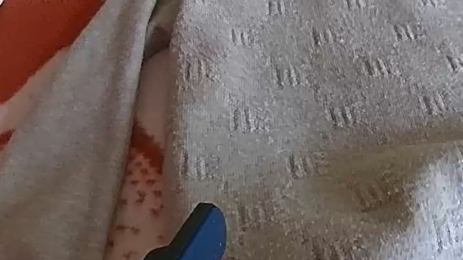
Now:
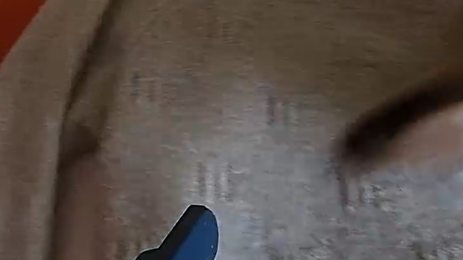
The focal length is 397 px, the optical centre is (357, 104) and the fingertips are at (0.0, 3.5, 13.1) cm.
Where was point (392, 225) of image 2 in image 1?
[347, 49]
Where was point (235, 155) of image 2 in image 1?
[252, 26]
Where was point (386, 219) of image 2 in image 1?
[342, 47]
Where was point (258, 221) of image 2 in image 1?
[267, 54]
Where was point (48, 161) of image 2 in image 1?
[137, 46]
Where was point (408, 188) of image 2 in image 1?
[354, 32]
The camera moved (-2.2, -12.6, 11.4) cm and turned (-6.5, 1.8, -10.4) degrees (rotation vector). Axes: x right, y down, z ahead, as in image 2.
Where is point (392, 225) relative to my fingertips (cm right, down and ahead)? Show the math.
Same point in image 1: (347, 49)
Lens distortion: small
Corrected for the turn = (347, 49) rotated by (6.5, -1.8, 10.4) degrees = (349, 0)
Shift in y = 0 - 225 = -225 px
Pixels from centre = 0 - 104 = -104 px
Depth = (focal length · move down - pixels from centre · move ahead) / shift = (397 · (-12.6) - (-104) · 11.4) / (-225) = (-5002.2 - (-1185.6)) / (-225) = -3816.6 / (-225) = 17.0 cm
Right of the camera ≈ 1.6 cm
Down from the camera ≈ 5.4 cm
From the fingertips = (right, down, depth) - fingertips = (1.6, 5.4, 17.0) - (0.0, 3.5, 13.1) = (1.6, 1.9, 3.9) cm
Between the fingers? no
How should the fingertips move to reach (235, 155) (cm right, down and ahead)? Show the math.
Same point in image 1: (252, 26)
Lens distortion: small
Corrected for the turn = (252, 26) rotated by (6.5, -1.8, 10.4) degrees = (256, -43)
Shift in y = -43 - 155 = -198 px
Pixels from centre = -43 - 104 = -147 px
Depth = (focal length · move down - pixels from centre · move ahead) / shift = (397 · (-12.6) - (-147) · 11.4) / (-198) = (-5002.2 - (-1675.8)) / (-198) = -3326.4 / (-198) = 16.8 cm
Right of the camera ≈ -5.4 cm
Down from the camera ≈ 2.3 cm
From the fingertips = (right, down, depth) - fingertips = (-5.4, 2.3, 16.8) - (0.0, 3.5, 13.1) = (-5.4, -1.2, 3.7) cm
Between the fingers? no
